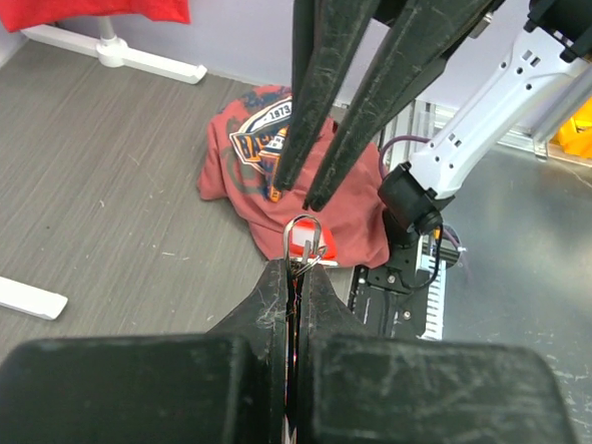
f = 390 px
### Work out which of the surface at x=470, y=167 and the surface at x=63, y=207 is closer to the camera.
The surface at x=470, y=167

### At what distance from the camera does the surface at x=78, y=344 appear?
3.5 cm

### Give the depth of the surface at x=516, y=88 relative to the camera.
38.9 cm

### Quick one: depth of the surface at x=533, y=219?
66.2 cm

